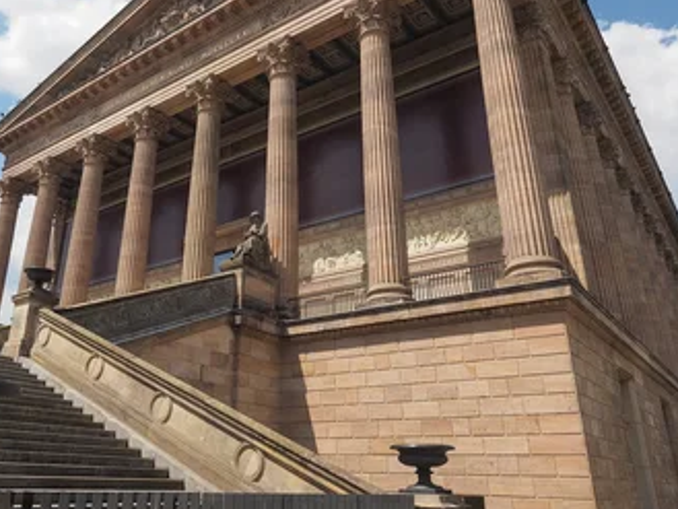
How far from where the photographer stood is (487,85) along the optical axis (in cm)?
1509

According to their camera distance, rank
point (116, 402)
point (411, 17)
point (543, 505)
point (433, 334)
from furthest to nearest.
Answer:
point (411, 17) > point (433, 334) > point (543, 505) > point (116, 402)

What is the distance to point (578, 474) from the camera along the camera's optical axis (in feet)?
36.0

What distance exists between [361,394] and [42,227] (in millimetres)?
17744

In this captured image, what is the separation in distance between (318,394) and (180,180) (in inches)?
681

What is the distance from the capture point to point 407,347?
13.3m

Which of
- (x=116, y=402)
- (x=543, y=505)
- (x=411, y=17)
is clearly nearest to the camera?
(x=116, y=402)

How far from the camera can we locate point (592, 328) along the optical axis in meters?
13.0

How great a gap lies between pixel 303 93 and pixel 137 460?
753 inches

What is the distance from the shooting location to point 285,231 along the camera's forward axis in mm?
16453

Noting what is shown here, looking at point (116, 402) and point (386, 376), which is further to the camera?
point (386, 376)

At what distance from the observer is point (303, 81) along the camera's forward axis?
79.4 feet

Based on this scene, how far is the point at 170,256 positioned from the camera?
26630 mm

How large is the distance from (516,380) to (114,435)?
7.39 meters

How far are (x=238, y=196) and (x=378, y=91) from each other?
36.2ft

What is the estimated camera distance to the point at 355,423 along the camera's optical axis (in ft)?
43.6

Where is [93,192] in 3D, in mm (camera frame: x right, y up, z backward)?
(-9905, 2499, -23284)

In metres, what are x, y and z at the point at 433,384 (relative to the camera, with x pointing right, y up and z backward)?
(1.83, -2.58, -12.70)

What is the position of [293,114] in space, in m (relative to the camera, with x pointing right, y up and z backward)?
(-1.42, 4.27, -18.21)

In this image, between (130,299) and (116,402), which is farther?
(130,299)

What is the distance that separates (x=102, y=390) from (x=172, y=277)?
693 inches

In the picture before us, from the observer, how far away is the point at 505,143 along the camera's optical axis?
1435 cm

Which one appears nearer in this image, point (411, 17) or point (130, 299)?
point (130, 299)
